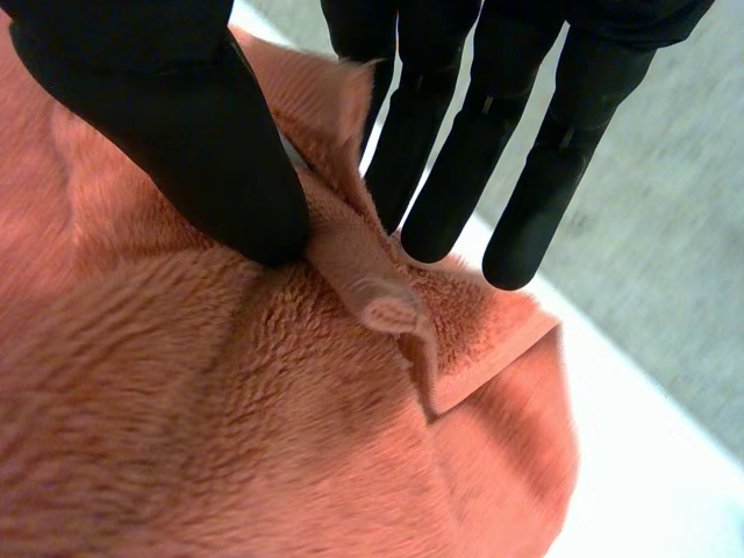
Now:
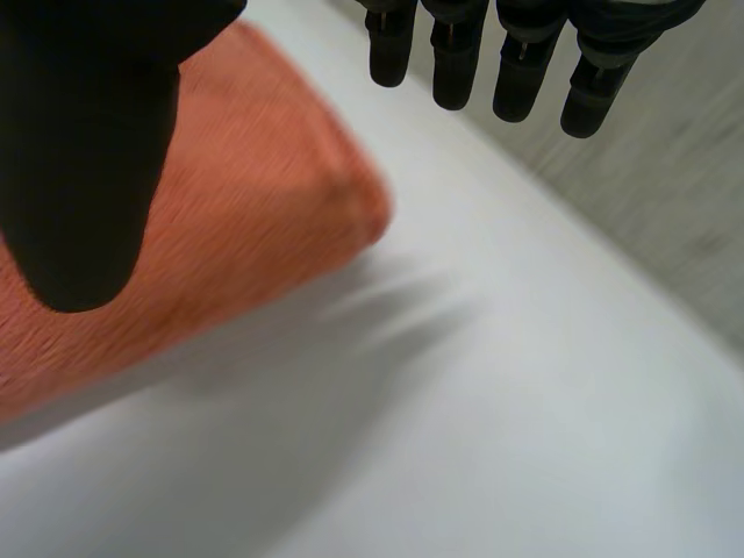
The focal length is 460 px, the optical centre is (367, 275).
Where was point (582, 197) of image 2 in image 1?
hidden
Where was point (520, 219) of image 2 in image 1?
hidden
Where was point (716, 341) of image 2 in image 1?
[589, 322]
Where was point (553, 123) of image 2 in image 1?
hidden
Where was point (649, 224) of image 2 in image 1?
hidden
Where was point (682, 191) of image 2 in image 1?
hidden
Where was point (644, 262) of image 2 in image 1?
hidden
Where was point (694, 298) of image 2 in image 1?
[568, 278]
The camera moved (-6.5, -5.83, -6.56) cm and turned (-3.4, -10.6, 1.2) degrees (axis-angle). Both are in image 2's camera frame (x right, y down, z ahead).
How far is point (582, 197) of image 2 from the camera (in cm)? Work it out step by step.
Same point in image 1: hidden, so can't triangulate
Estimated depth ≈ 59.6 cm
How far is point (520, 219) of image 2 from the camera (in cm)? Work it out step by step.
Same point in image 1: hidden, so can't triangulate
Estimated depth ≈ 47.0 cm
